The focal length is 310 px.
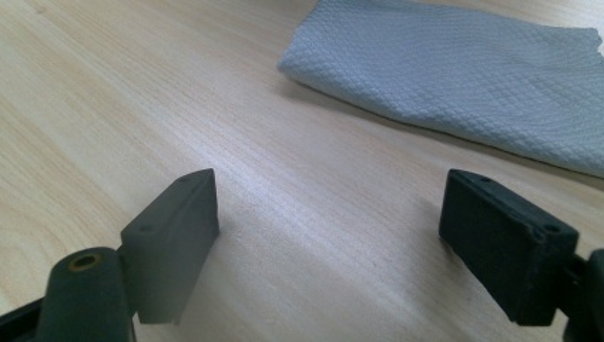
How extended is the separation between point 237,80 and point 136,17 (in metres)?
0.07

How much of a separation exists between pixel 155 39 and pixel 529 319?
0.576 ft

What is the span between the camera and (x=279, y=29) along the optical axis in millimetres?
154

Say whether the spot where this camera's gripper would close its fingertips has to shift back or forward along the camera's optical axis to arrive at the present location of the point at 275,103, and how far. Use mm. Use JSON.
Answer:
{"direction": "forward", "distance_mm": 18}

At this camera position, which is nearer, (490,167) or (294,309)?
(294,309)

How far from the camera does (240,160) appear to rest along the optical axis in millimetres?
117

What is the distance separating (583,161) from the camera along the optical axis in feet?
0.37

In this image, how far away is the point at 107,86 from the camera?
5.38 inches

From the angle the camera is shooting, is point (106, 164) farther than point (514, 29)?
No

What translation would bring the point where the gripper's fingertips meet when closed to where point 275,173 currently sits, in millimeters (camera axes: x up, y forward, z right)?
(6, 1, -18)

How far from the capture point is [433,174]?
0.11 metres

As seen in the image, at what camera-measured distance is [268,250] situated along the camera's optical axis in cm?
10.0

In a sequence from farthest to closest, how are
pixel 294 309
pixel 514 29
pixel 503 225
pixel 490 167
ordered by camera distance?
pixel 514 29 > pixel 490 167 > pixel 294 309 > pixel 503 225

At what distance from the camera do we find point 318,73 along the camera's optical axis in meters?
0.12

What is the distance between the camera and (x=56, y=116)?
12.9cm

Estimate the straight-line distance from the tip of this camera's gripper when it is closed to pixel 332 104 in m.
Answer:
0.04

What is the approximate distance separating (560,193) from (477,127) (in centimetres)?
3.5

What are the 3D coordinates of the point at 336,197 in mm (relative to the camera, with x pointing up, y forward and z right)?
(-9, 109, 12)

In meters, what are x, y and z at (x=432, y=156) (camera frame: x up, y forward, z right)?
(0.005, 0.116, 0.049)

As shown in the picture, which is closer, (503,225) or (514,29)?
(503,225)

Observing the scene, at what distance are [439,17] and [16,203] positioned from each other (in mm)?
200

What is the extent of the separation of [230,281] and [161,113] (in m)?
0.08

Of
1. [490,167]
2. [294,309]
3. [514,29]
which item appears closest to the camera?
[294,309]

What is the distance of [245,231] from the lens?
4.05 inches

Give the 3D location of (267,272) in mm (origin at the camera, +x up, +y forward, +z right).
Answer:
(-32, 97, -11)

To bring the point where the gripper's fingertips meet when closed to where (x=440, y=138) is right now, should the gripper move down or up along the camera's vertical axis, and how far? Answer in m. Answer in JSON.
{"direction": "up", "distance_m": 0.019}
